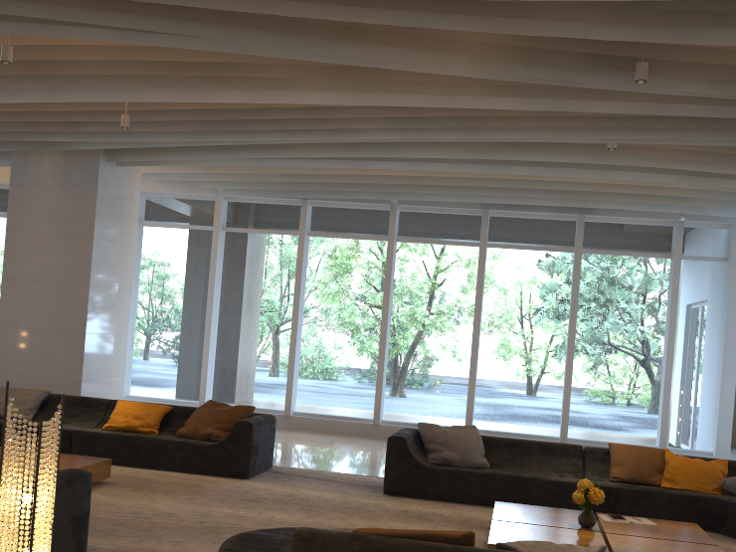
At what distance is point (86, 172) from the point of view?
11565 mm

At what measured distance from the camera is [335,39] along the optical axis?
6.35 meters

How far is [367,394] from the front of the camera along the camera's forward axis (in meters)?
13.4

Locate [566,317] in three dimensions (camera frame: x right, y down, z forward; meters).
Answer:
(2.92, 0.62, 12.97)

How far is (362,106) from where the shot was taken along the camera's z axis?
8867mm

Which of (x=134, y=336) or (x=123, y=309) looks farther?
(x=134, y=336)

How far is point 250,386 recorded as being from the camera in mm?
13707

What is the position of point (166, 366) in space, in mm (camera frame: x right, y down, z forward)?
(-3203, 1442, 13971)

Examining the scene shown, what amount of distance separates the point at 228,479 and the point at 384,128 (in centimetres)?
380

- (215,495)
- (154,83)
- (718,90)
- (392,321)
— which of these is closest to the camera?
(718,90)

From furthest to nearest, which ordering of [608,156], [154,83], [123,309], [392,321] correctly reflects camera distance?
[392,321] > [123,309] > [608,156] > [154,83]

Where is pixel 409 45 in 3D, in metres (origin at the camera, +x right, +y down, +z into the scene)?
(0.29, -1.64, 6.41)

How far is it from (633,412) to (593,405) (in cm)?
57

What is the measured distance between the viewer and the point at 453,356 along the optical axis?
13203 mm

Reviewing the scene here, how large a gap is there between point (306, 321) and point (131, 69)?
6.29 m

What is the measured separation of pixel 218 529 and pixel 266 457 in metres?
2.67

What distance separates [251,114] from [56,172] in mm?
3687

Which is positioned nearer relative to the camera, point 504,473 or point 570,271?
point 504,473

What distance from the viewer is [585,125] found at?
8189 mm

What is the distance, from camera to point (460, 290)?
13261mm

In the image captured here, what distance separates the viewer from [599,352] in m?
12.8

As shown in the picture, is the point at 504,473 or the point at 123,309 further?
the point at 123,309

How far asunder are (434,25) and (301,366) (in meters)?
8.54
